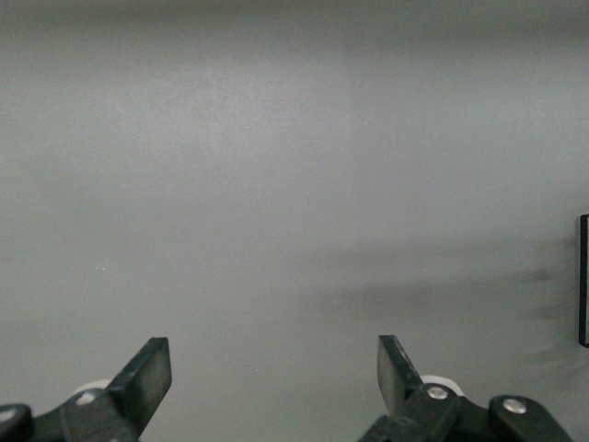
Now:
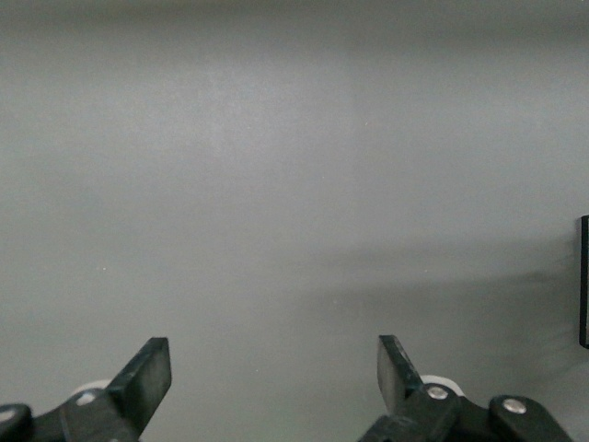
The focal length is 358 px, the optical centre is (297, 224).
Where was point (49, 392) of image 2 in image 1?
[48, 393]
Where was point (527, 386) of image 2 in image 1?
[527, 385]
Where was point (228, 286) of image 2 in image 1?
[228, 286]
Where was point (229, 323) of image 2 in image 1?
[229, 323]
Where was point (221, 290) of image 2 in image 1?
[220, 290]
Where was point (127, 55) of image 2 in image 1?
[126, 55]
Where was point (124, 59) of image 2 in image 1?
[123, 59]
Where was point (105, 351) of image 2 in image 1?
[104, 351]
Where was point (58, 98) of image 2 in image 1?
[57, 99]
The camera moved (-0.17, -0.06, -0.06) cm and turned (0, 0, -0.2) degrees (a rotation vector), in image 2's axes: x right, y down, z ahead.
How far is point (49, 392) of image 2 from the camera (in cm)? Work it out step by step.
In image 1: (48, 393)
Lens distortion: small
With the camera's turn undone = (48, 393) rotated by (0, 0, 0.2) degrees = (47, 392)
Shift in x = 47 - 49 = -2 px, too small to triangulate
Depth by eye ~ 63.5 cm
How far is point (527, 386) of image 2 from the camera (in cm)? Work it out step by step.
In image 1: (527, 385)
Lens distortion: small
With the camera's turn undone = (527, 385) rotated by (0, 0, 0.2) degrees = (526, 386)
Shift in x = 526 - 527 = -1 px, too small to triangulate
Depth by eye ~ 61.6 cm
